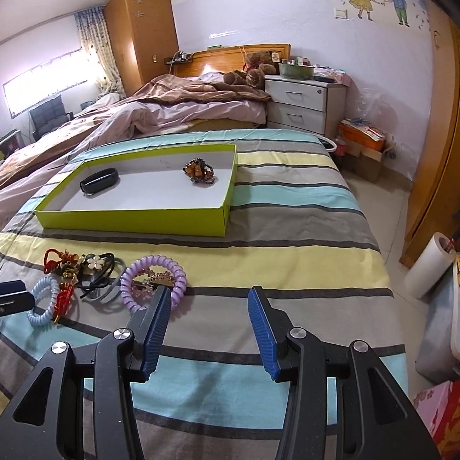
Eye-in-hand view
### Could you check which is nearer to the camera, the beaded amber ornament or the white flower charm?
The white flower charm.

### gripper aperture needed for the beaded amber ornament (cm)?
4 cm.

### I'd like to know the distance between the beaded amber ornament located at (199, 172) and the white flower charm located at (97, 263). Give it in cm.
16 cm.

